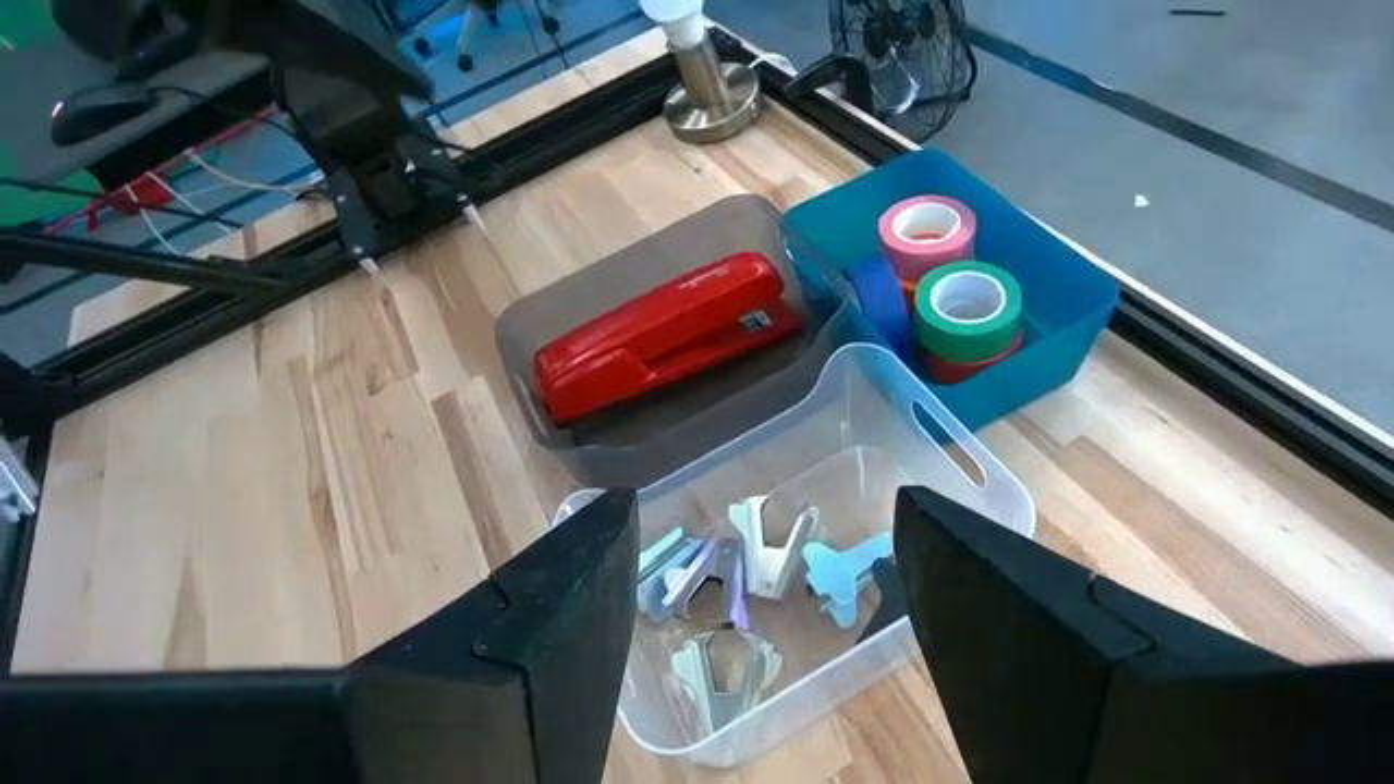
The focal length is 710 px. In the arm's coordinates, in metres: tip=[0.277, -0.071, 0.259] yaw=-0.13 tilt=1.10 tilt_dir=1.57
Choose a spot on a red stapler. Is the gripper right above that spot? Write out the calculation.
Red stapler: at (663, 338)
Where the gripper would land: below the picture
Error right in the picture ≈ -0.095 m
Error up in the picture ≈ 0.261 m
Picture right, in the arm's axes = (cos(yaw), sin(yaw)) = (cos(-0.13), sin(-0.13)) = (0.992, -0.130)
Picture up, in the arm's axes = (-sin(yaw), cos(yaw)) = (0.130, 0.992)
Move = error right * picture right + error up * picture up = -0.095 * (0.992, -0.130) + 0.261 * (0.130, 0.992) = (-0.060, 0.271) m
New position = tip + move = (0.277, -0.071) + (-0.060, 0.271) = (0.217, 0.200) m
Distance to move = sqrt((-0.060)^2 + 0.271^2) = 0.278 m
Lined up (within 0.02 m)? 0.278 >= 0.02, so no
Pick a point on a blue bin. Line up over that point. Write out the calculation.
Blue bin: at (1046, 295)
Where the gripper would land: below the picture
Error right in the picture ≈ 0.139 m
Error up in the picture ≈ 0.264 m
Picture right, in the arm's axes = (cos(yaw), sin(yaw)) = (cos(-0.13), sin(-0.13)) = (0.992, -0.130)
Picture up, in the arm's axes = (-sin(yaw), cos(yaw)) = (0.130, 0.992)
Move = error right * picture right + error up * picture up = 0.139 * (0.992, -0.130) + 0.264 * (0.130, 0.992) = (0.172, 0.244) m
New position = tip + move = (0.277, -0.071) + (0.172, 0.244) = (0.449, 0.173) m
Distance to move = sqrt(0.172^2 + 0.244^2) = 0.299 m
Lined up before moving (within 0.02 m)? 0.299 >= 0.02, so no
